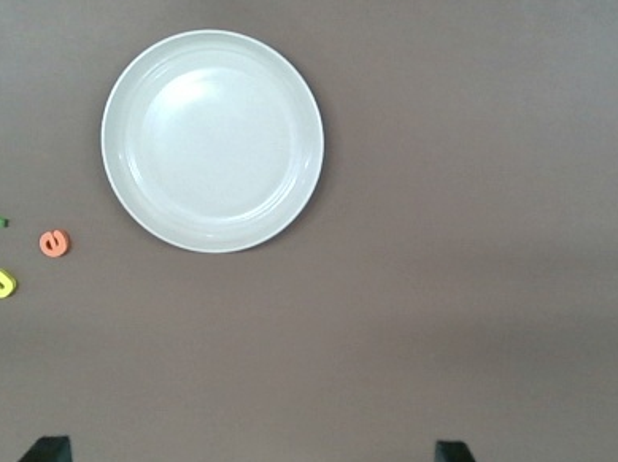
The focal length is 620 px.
**Question:** Under 0.3 meters from the camera, the surface at (50,431)? Reply YES or NO.
**Answer:** NO

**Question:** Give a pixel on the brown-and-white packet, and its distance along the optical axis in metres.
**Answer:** not found

**Question:** i need the depth for the beige plate at (212,142)
[metres] A rough figure will do. Number only.
**Answer:** 0.57

